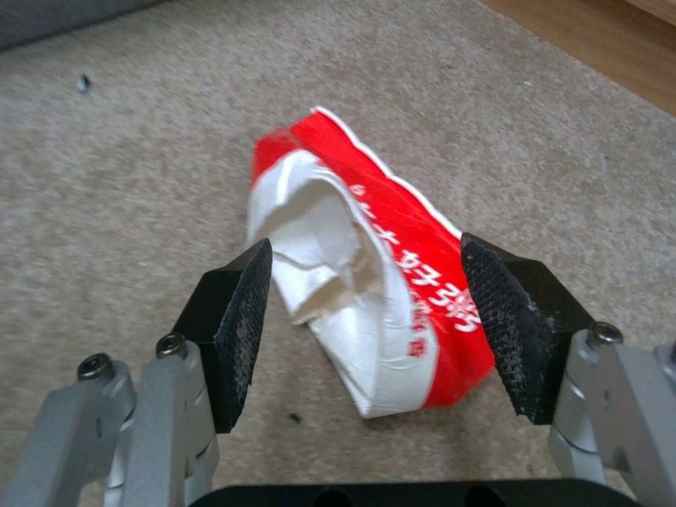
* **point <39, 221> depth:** 19.7 centimetres
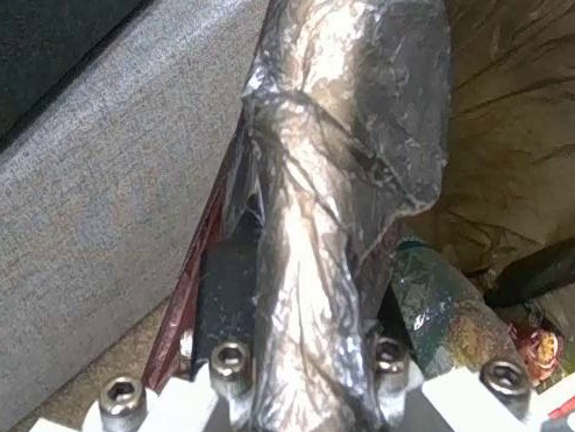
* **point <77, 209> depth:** 34.0 centimetres
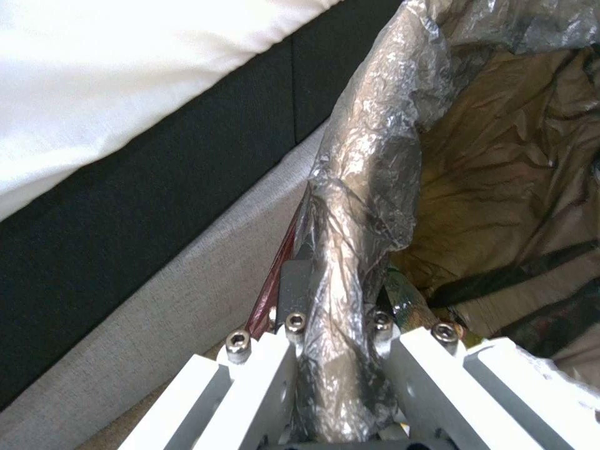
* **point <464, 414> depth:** 6.5 centimetres
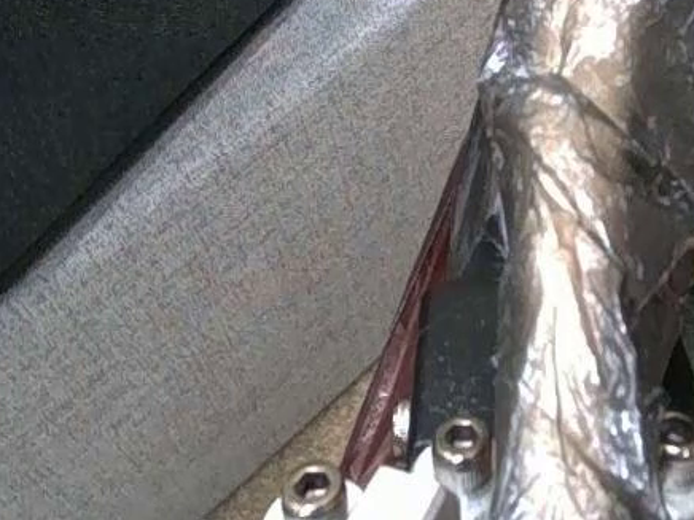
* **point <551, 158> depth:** 10.5 centimetres
